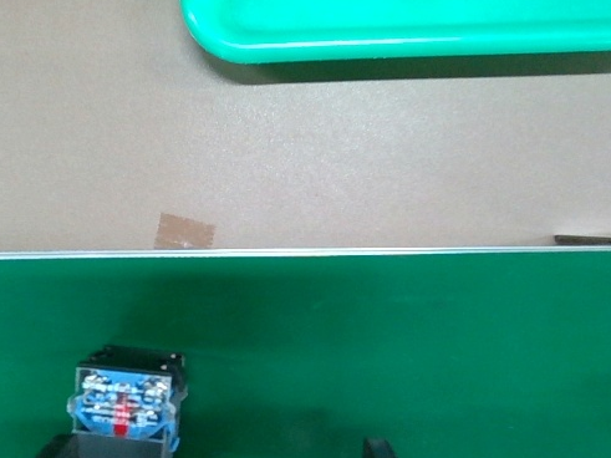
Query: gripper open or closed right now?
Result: open, tips apart
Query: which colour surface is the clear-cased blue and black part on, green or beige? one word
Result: green
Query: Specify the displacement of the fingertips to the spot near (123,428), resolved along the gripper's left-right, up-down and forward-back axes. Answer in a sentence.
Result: Using the gripper's own axes, the move from the fingertips to the spot near (123,428) is 3 centimeters to the left, 1 centimeter up and 0 centimeters back.
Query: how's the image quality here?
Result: It's a bit soft and grainy, but bright enough to make things out.
